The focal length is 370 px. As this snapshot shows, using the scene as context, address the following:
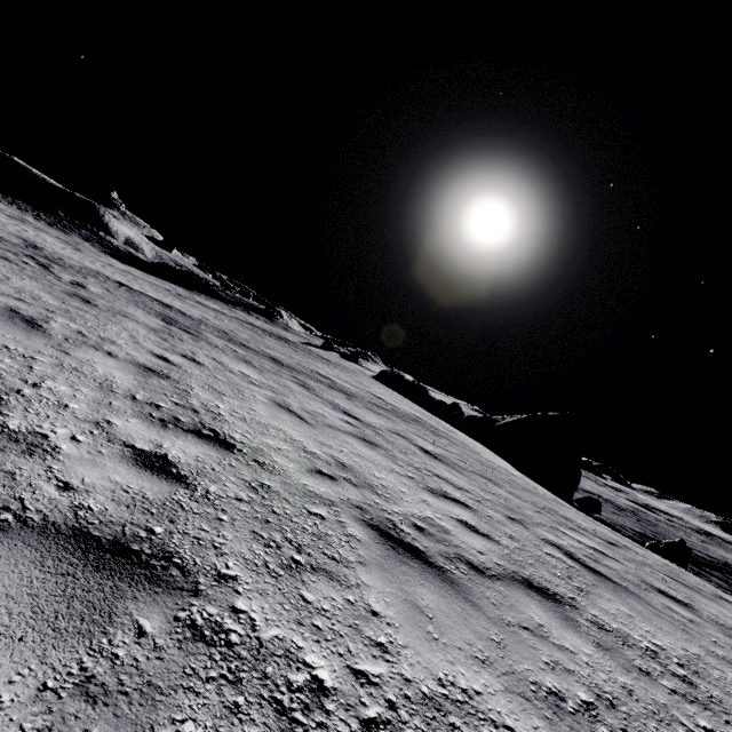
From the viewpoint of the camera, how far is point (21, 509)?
76.5 inches

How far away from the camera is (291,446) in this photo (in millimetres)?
5035

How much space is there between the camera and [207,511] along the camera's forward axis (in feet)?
8.82

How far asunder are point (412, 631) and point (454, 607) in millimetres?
691

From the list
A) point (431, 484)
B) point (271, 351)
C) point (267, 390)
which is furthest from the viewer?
point (271, 351)

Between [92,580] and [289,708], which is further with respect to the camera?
[92,580]

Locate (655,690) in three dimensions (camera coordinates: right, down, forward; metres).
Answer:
(2.46, 2.75, 3.10)

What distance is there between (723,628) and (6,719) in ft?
28.8

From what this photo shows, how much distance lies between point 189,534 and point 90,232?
6211 centimetres

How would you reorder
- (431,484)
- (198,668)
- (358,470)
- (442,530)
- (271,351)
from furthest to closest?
(271,351), (431,484), (358,470), (442,530), (198,668)

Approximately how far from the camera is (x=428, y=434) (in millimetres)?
13805

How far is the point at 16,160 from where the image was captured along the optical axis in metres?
50.7

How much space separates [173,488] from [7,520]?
1005mm

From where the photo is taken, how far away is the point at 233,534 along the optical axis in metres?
2.57

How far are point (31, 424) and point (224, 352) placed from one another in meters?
7.98

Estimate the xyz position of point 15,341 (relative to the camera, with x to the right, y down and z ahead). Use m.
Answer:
(-3.99, -0.28, 4.17)

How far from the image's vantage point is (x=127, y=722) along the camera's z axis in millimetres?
1272

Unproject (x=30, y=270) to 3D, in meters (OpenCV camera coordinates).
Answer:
(-8.25, -2.35, 8.99)

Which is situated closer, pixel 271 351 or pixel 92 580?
pixel 92 580

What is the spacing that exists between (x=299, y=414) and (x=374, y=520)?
12.0 ft

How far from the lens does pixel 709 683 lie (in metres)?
3.68

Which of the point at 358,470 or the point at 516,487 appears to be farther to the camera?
the point at 516,487

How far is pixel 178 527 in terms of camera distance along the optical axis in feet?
7.79
